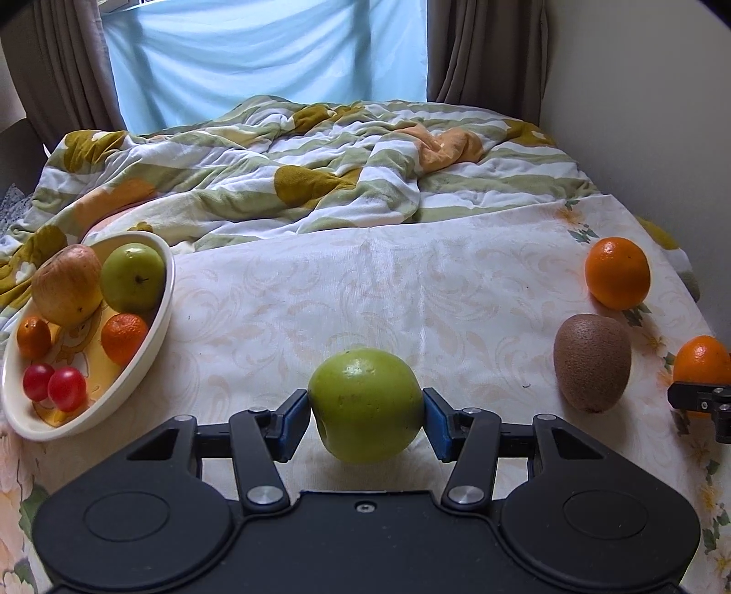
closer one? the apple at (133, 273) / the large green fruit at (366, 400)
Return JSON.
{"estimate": "large green fruit"}

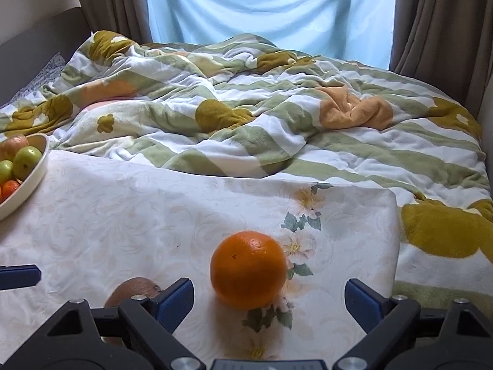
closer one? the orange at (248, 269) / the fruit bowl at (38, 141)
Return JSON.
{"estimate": "orange"}

